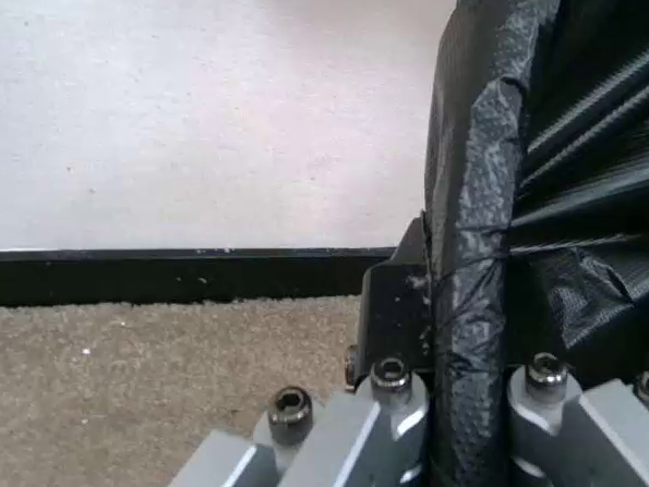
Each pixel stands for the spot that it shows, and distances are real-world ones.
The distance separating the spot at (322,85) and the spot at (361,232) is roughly 15.5 centimetres.
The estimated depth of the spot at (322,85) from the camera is 51.4 centimetres.
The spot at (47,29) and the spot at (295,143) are 22.0 centimetres apart.
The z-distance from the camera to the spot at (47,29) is 46.3 centimetres.
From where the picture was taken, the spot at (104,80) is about 49.1 centimetres away.
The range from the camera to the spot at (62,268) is 58.5 centimetres.
